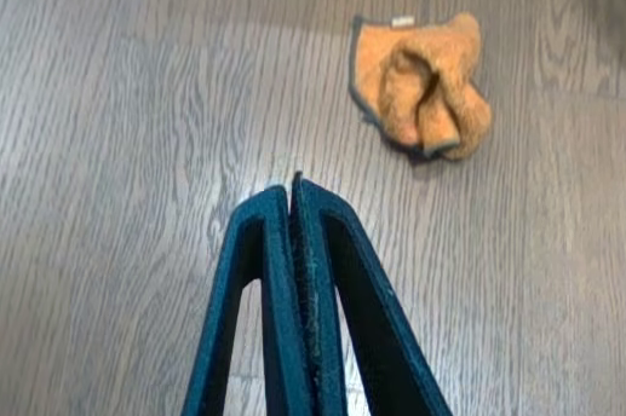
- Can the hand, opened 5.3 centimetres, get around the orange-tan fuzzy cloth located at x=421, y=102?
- no
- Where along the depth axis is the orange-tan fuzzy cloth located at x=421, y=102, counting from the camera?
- about 0.679 metres
